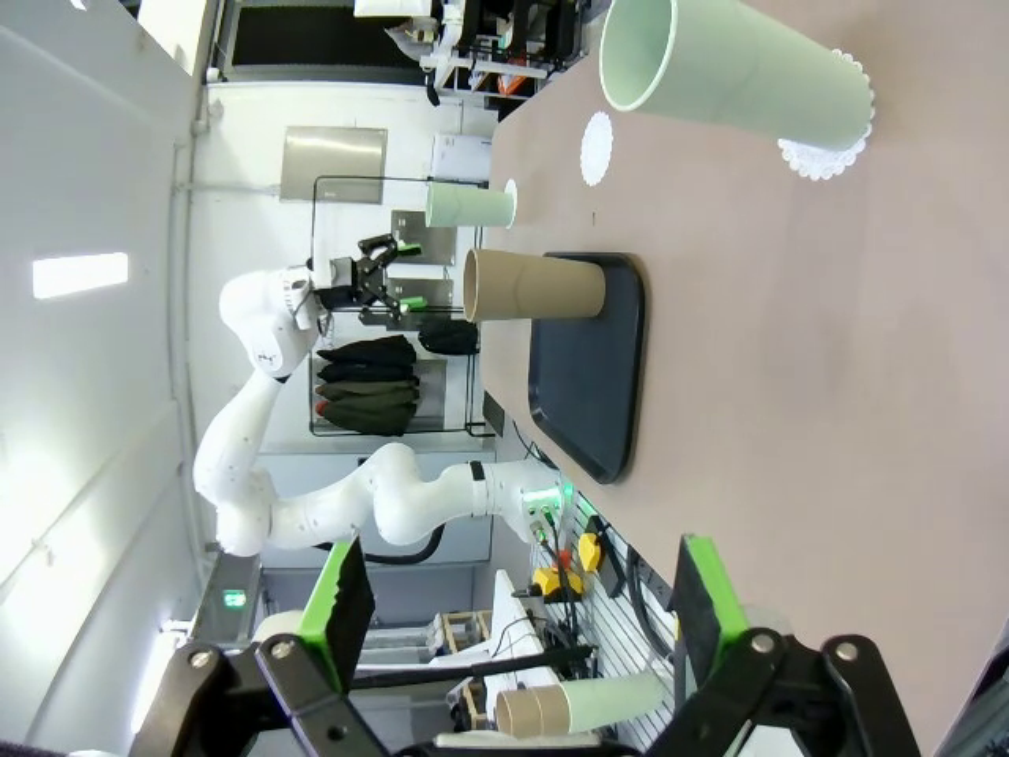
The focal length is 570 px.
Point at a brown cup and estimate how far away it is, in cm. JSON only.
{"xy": [533, 286], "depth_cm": 62.9}
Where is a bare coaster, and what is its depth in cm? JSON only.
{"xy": [595, 149], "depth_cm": 67.5}
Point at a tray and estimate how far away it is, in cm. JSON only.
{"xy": [595, 361], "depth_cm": 69.4}
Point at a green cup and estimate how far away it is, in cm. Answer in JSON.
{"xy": [735, 70], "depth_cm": 23.7}
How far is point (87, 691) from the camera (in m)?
2.023
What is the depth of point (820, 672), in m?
0.089
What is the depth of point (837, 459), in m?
0.326
